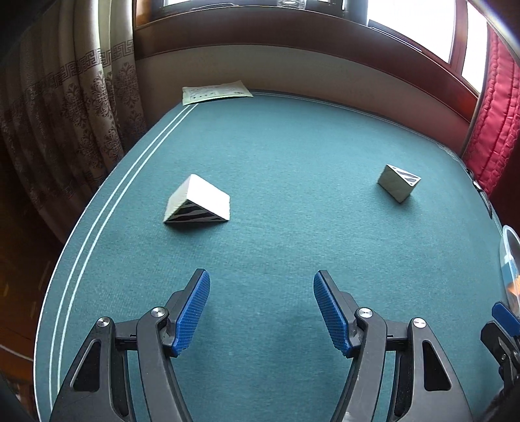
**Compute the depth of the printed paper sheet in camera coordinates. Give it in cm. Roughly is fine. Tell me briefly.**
Approximately 36 centimetres.

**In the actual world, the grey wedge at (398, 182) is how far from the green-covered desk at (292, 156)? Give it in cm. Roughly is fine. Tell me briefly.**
About 13 centimetres, straight-line.

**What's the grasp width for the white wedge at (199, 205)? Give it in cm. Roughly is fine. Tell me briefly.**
I'd put it at 4 centimetres.

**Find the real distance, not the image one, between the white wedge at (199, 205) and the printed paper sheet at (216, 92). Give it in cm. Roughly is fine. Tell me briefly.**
About 34 centimetres.

